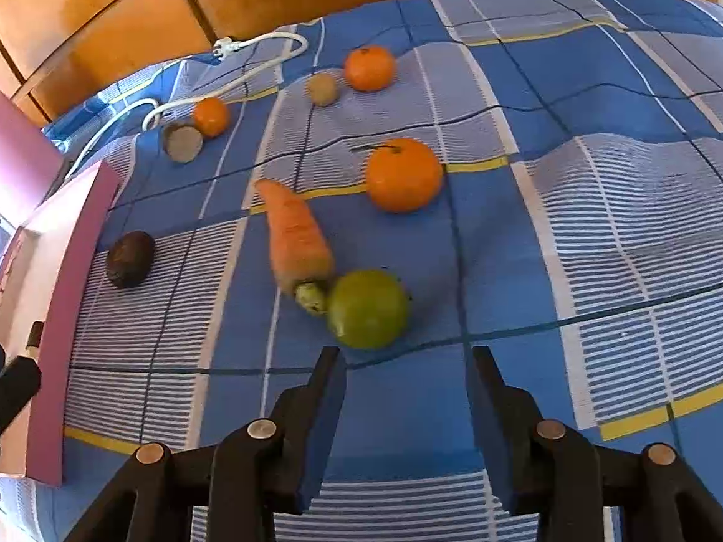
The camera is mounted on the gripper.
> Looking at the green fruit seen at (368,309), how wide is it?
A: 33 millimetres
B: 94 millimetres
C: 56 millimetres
A
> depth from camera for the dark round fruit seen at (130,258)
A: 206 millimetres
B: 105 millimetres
A
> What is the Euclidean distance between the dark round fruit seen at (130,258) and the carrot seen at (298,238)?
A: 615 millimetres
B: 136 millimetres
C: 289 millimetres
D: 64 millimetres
B
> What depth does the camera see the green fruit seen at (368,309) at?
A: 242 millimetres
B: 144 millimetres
B
